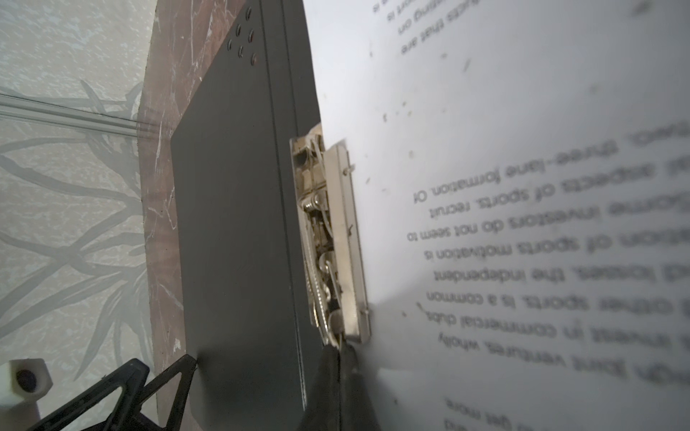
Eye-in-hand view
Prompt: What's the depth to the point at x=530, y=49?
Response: Approximately 5.4 cm.

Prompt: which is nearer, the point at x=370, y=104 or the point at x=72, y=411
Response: The point at x=370, y=104.

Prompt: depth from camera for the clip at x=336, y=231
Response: Approximately 8.9 cm.

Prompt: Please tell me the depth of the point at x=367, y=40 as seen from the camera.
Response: Approximately 8.2 cm.

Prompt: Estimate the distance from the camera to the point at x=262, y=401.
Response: Approximately 14.1 cm.

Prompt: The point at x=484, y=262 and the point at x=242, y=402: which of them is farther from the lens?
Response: The point at x=242, y=402.

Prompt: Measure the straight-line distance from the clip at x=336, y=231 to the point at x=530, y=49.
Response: Approximately 6.8 cm.

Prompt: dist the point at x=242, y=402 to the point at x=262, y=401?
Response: Approximately 3.2 cm.

